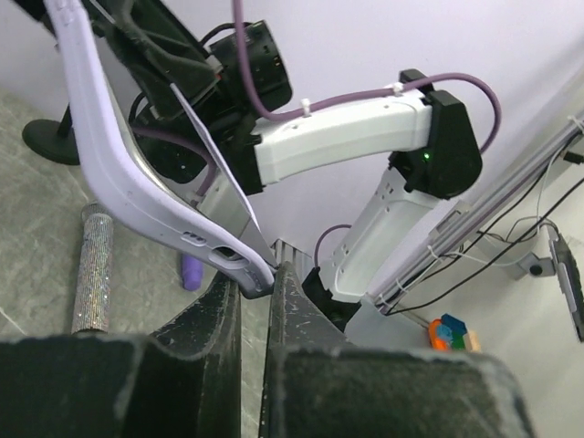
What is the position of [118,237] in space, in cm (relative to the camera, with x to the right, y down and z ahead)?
(-26.7, 2.9, 59.3)

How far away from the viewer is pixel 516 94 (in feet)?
2.539

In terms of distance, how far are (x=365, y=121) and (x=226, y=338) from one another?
34.0cm

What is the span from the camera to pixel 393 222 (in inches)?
19.53

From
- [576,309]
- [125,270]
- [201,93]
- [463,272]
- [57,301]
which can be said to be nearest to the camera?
[201,93]

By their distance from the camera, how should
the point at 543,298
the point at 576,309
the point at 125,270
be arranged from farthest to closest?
the point at 543,298 > the point at 576,309 > the point at 125,270

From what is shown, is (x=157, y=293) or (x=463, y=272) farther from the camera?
(x=463, y=272)

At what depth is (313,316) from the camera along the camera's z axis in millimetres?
92

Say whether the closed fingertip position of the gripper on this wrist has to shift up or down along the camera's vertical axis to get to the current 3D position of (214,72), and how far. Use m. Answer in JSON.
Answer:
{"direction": "up", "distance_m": 0.108}

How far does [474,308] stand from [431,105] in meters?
0.965

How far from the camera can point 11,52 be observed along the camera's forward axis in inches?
27.13

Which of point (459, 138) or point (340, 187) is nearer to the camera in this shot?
point (459, 138)

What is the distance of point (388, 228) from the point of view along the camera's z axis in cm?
50.3

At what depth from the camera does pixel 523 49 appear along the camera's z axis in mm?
734

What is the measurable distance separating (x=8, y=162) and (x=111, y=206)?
62.8 centimetres

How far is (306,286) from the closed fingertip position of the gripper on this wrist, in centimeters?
45.9

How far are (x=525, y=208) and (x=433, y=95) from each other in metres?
0.549

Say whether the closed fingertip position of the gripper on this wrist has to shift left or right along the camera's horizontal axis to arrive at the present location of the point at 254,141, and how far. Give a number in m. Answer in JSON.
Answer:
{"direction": "left", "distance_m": 0.024}

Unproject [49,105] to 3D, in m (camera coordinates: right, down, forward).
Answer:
(-0.465, -0.218, 0.736)

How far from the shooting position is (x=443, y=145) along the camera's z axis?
0.408 meters

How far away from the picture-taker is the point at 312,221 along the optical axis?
0.871 metres

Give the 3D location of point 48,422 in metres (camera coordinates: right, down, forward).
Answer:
(-0.019, 0.016, 0.030)

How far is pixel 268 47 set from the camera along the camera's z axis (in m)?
0.320

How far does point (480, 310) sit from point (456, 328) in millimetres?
250

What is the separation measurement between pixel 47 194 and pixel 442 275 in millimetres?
800

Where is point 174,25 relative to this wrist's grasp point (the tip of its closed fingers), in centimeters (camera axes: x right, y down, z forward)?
(-6.3, -14.1, 9.7)

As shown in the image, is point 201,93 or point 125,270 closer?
point 201,93
